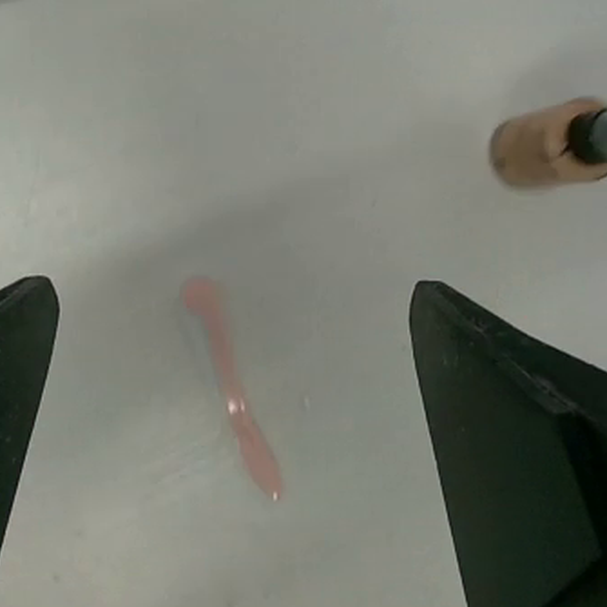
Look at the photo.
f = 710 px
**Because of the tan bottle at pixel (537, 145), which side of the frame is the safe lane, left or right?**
left

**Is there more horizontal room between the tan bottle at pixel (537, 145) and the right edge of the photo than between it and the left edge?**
no

